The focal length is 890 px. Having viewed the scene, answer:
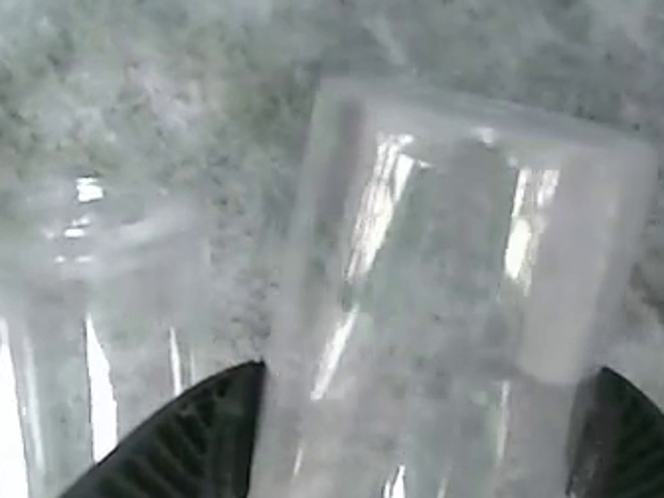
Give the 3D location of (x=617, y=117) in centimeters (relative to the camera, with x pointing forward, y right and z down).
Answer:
(12.5, 4.0, -1.9)

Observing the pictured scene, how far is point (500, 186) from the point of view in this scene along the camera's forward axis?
11.8 cm

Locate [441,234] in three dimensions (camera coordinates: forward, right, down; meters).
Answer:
(0.122, 0.015, -0.002)

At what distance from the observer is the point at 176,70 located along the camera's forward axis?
0.13 m

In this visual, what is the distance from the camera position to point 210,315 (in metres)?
0.14

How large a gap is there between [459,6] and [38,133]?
0.07 meters

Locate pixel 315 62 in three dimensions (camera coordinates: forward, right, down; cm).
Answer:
(12.8, -0.2, -2.7)

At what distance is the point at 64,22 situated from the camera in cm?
13.0

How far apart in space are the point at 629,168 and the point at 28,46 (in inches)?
3.46

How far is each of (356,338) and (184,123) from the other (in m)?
0.04

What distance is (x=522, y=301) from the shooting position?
12.3 centimetres

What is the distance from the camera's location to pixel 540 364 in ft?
0.41

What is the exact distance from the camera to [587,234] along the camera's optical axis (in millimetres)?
120

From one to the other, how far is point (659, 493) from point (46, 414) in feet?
0.32

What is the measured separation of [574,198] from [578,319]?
0.056 ft

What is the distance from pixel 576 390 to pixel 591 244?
0.02 meters

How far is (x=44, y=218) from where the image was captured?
141 millimetres

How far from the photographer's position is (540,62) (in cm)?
12.4
